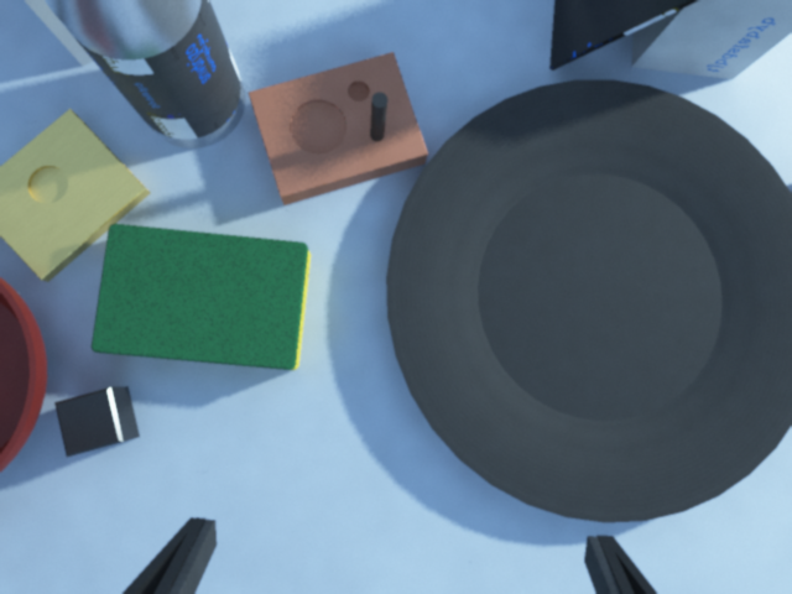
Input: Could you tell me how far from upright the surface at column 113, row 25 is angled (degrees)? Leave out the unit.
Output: 25
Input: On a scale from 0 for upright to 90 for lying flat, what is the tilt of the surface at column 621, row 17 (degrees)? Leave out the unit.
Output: 29
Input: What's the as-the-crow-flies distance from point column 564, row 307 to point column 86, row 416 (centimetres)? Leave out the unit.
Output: 26
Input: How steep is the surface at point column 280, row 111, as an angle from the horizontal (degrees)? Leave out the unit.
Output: 0
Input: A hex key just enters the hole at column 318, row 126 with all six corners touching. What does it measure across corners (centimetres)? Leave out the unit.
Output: 3
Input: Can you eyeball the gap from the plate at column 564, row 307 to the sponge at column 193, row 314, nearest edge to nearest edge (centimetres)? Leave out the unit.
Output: 4
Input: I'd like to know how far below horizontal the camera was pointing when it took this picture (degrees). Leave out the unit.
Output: 82
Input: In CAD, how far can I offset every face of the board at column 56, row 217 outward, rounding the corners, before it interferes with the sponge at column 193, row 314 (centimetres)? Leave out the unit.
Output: 1
